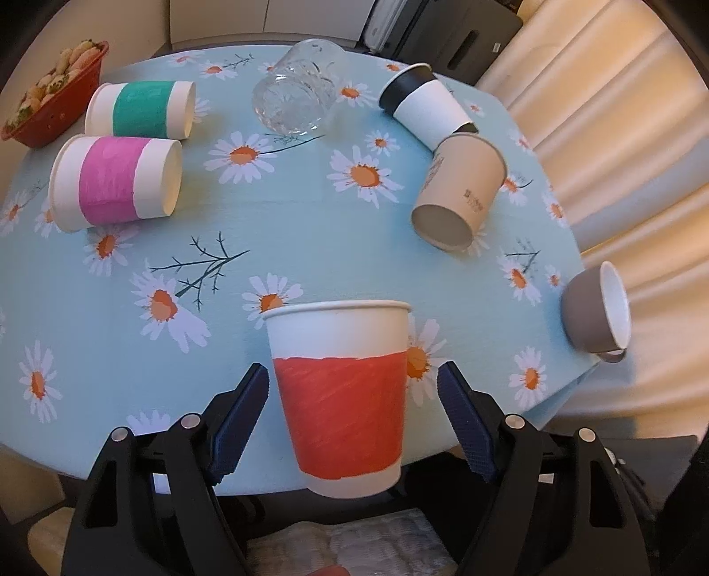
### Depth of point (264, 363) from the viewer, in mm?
158

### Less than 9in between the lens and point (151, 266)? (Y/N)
Y.

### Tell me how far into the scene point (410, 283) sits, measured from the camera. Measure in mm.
202

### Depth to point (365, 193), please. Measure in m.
0.21

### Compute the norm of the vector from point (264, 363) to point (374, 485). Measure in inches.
4

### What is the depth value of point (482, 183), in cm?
18

